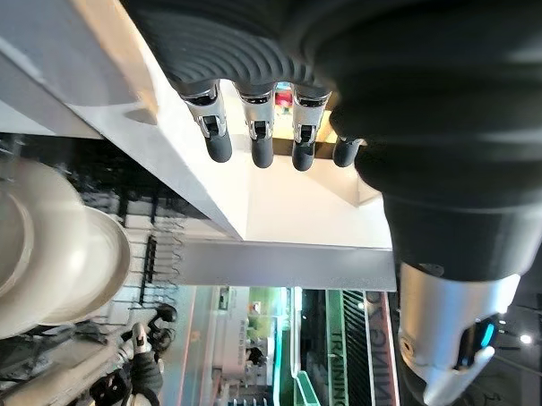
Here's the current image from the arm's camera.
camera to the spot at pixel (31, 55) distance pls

0.107 metres

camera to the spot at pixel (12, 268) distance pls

0.258 metres

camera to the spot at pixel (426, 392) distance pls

0.086 metres

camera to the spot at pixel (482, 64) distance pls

0.045 metres

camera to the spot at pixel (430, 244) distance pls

0.060 metres

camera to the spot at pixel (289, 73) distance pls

0.087 metres

